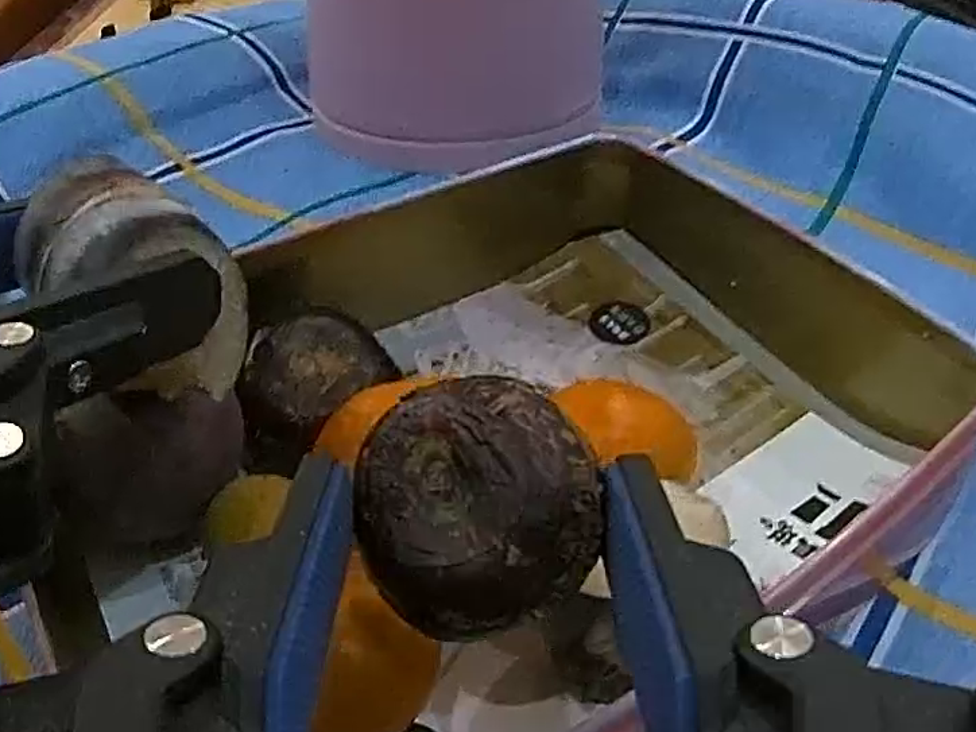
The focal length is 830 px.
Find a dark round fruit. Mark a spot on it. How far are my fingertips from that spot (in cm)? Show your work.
Where the fingertips would meet: pixel (475, 494), depth ≈ 12.9 cm
Dark round fruit: pixel (477, 490), depth ≈ 11.4 cm
Ahead = object depth - fingertip depth = 11.4 - 12.9 = -1.5 cm
Right of the fingertips ≈ 0.0 cm
Down from the fingertips ≈ -0.5 cm
Distance = sqrt(ahead^2 + right^2 + down^2) = sqrt((-1.5)^2 + 0.0^2 + (-0.5)^2) = 1.6 cm
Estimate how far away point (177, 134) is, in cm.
36.2
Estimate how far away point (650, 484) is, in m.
0.108
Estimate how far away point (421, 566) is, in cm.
11.1
